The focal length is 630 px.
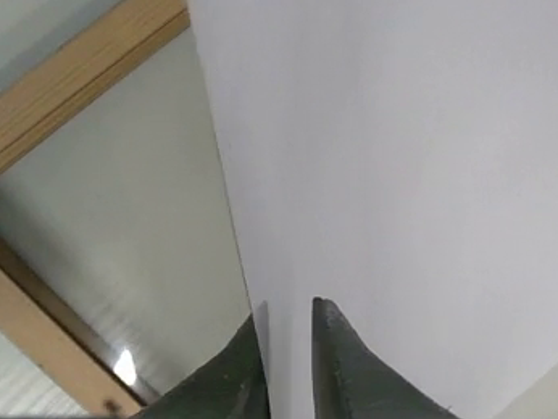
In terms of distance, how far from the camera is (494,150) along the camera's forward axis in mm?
300

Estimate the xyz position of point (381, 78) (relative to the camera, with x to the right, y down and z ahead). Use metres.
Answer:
(0.044, -0.058, 0.276)

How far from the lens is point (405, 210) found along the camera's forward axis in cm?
28.6

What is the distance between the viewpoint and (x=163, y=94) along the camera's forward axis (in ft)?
0.812

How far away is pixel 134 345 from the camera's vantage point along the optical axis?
0.252 metres

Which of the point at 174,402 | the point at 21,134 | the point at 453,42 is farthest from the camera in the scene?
the point at 453,42

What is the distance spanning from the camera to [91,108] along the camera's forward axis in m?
0.238

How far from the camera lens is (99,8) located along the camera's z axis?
23.7cm

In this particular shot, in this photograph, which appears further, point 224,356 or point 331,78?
point 331,78

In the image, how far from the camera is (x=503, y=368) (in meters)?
0.316

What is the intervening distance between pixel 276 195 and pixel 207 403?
18.2cm

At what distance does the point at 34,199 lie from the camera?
0.772 ft

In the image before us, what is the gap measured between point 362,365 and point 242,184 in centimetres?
16.6

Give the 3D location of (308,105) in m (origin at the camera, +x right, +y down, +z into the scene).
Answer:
(0.012, -0.044, 0.266)

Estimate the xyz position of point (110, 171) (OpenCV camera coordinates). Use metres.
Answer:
(-0.064, -0.015, 0.243)

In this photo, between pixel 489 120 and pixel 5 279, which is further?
pixel 489 120

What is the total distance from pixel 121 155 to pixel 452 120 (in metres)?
0.148

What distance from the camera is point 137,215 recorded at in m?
0.248

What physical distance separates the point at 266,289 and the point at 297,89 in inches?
3.30

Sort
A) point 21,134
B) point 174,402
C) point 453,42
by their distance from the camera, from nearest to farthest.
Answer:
1. point 174,402
2. point 21,134
3. point 453,42

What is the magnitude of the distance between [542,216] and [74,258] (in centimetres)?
22.3

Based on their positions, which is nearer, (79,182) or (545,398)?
(79,182)

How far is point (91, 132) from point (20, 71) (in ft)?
0.104
